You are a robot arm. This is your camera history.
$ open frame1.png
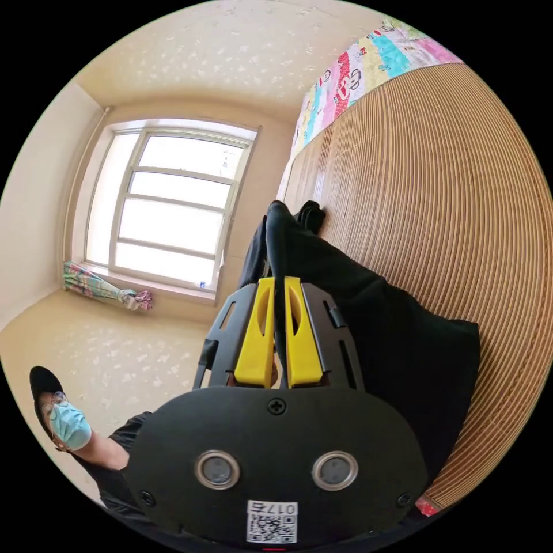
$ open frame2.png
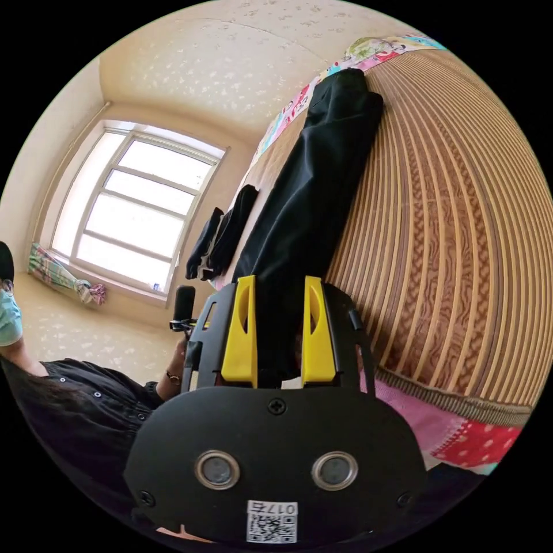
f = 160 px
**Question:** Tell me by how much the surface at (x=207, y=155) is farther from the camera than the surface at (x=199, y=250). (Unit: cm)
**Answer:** 76 cm

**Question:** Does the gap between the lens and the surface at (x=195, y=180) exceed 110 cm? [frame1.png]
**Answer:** yes

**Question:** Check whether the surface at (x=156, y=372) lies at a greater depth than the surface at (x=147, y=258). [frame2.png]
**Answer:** no

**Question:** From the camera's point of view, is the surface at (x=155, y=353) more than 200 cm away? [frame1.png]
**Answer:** no

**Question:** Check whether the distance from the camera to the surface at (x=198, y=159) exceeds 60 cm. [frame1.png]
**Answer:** yes

